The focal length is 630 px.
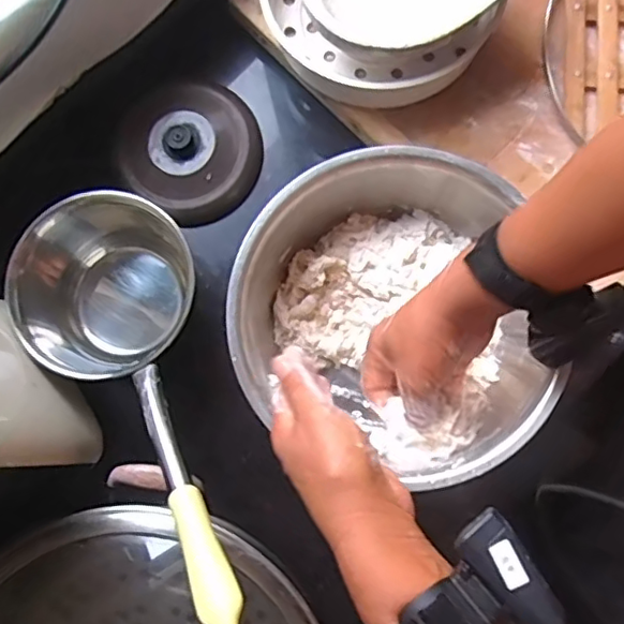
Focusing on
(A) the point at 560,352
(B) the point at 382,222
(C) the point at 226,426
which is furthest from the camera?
(C) the point at 226,426

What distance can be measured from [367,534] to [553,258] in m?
0.20

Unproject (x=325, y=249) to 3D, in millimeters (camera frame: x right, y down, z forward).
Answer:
(12, -58, 578)

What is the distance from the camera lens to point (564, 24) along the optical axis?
586 mm

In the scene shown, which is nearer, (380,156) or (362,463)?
(362,463)

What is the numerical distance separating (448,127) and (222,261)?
250mm

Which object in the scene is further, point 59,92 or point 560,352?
point 59,92

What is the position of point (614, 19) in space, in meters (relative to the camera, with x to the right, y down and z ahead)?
(0.281, -0.271, 0.583)

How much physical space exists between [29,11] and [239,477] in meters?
0.45

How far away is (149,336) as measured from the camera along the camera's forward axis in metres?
0.60

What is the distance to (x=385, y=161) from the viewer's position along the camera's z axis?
0.51m

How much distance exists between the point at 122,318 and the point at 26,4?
0.28 meters

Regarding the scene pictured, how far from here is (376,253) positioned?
22.31 inches

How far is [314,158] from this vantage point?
2.051 feet

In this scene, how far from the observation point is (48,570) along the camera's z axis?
1.849 feet

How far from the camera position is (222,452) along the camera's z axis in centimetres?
63.2

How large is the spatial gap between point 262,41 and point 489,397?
1.360 feet

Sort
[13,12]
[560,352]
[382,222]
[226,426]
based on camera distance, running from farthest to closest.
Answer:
1. [226,426]
2. [382,222]
3. [13,12]
4. [560,352]

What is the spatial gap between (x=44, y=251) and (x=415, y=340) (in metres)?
0.31

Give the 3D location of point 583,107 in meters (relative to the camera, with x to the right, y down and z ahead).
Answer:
(0.247, -0.185, 0.570)

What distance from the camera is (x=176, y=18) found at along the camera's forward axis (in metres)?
0.62

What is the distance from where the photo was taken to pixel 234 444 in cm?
64.0
